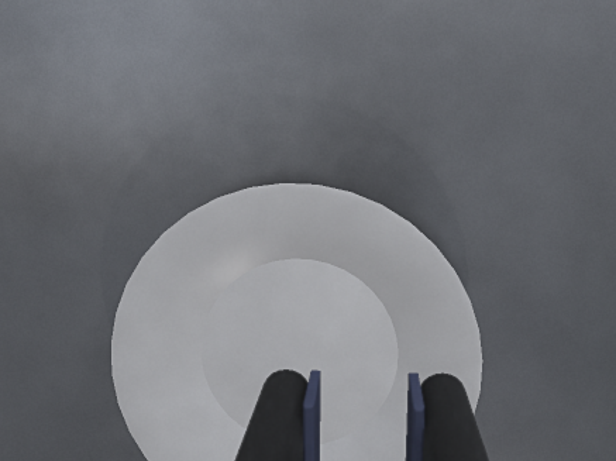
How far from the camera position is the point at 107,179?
0.25 metres

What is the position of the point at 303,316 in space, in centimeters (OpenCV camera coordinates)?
(-0.1, 3.4, 25.1)

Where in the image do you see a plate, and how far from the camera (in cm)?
(293, 312), 25.1 cm

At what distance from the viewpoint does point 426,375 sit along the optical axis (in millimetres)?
245

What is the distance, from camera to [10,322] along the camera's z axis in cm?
26.9

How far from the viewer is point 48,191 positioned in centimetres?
25.6

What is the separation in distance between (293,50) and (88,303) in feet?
0.44

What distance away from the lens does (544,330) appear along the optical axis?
0.25m

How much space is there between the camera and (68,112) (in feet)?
0.81

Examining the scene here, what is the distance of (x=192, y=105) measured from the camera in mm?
242

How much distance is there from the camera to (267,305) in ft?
0.83

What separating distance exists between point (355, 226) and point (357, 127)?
0.127ft

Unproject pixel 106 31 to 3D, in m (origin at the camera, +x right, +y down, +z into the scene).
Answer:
(-0.077, -0.076, 0.240)
